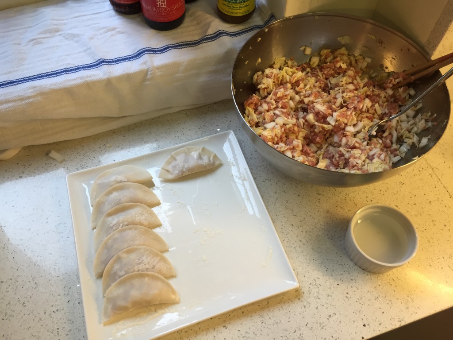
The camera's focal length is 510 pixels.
What depth would a depth sensor at the camera report for point (196, 77)? Measure in mm. A rough figure will do. Digits only. -> 739
Roughly how far is the small white ramekin at (380, 238) from point (230, 25) in the actual scene? Measure in mm. A rough figure will do. Digits only. -> 372
is the camera less than 500 millimetres away from the small white ramekin -> nope
